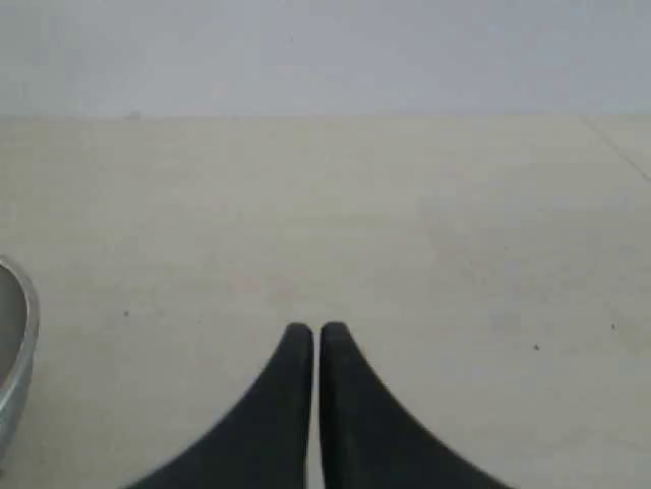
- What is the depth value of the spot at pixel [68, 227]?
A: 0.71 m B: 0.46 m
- B: 0.46 m
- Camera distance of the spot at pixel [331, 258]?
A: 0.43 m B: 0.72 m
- A: 0.43 m
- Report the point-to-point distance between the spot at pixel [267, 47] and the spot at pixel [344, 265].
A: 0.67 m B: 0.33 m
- B: 0.33 m
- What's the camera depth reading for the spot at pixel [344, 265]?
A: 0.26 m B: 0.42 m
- B: 0.42 m
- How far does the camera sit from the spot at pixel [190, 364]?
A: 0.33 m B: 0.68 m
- A: 0.33 m
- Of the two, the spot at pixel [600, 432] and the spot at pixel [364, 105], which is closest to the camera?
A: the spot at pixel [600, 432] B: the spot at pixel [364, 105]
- A: the spot at pixel [600, 432]
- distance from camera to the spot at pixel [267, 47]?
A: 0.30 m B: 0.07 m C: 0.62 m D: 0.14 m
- C: 0.62 m
